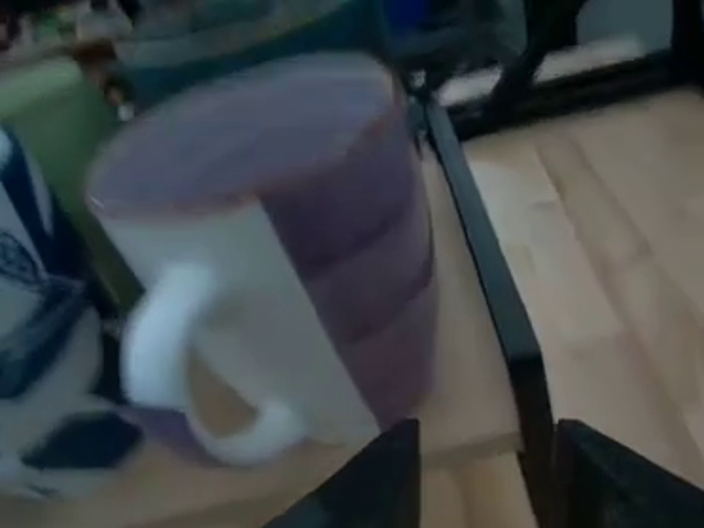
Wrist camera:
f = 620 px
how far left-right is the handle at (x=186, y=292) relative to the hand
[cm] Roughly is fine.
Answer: The arm's lateral step to align the jaws with the handle at (x=186, y=292) is 7 cm to the left.
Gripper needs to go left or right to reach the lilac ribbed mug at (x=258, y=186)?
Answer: To reach the lilac ribbed mug at (x=258, y=186), the hand has to go left.
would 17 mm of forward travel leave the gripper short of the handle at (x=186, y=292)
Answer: Yep
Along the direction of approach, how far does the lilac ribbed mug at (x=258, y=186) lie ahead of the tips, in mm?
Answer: The fingertips would draw level with the lilac ribbed mug at (x=258, y=186) after a forward move of 39 mm.
